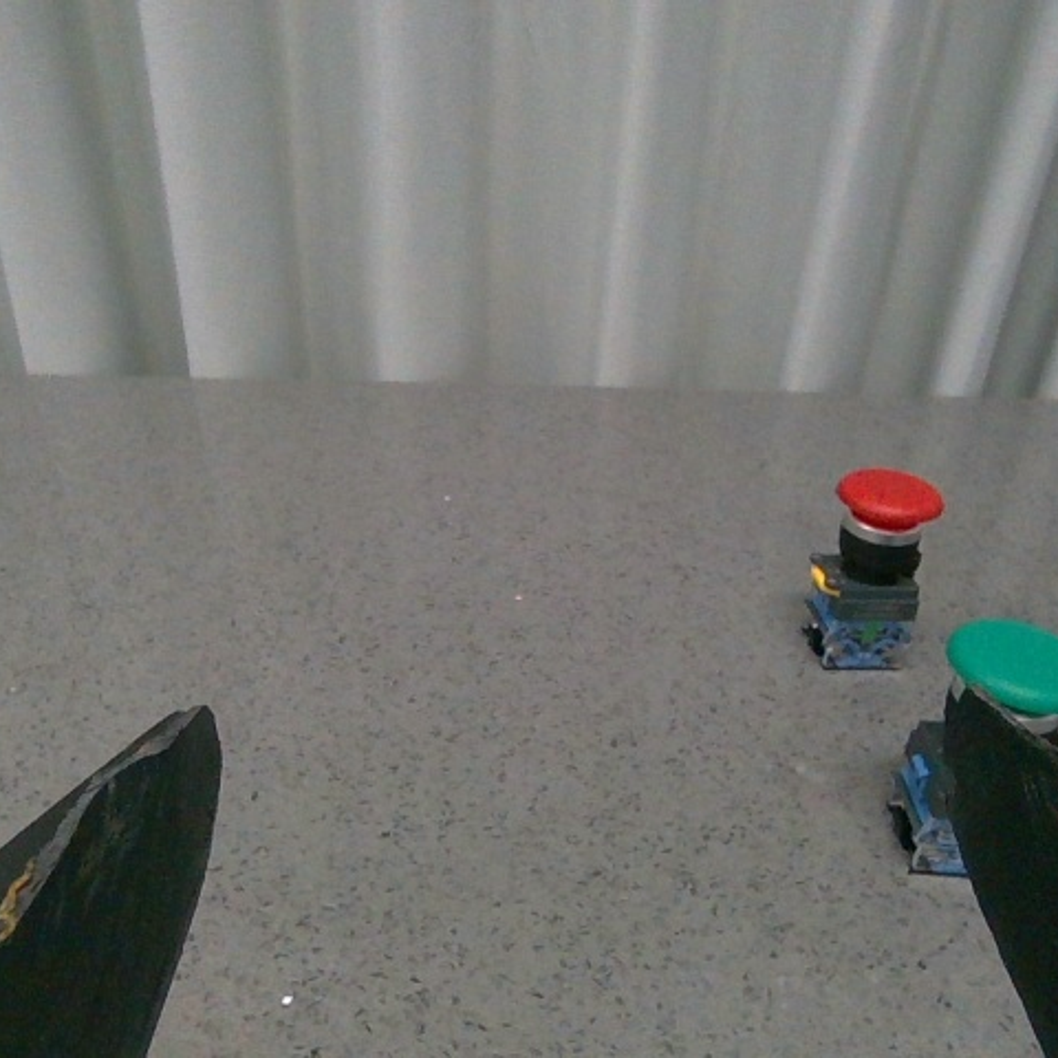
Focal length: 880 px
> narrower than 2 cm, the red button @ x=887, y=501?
no
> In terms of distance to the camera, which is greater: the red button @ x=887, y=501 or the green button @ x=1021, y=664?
red button
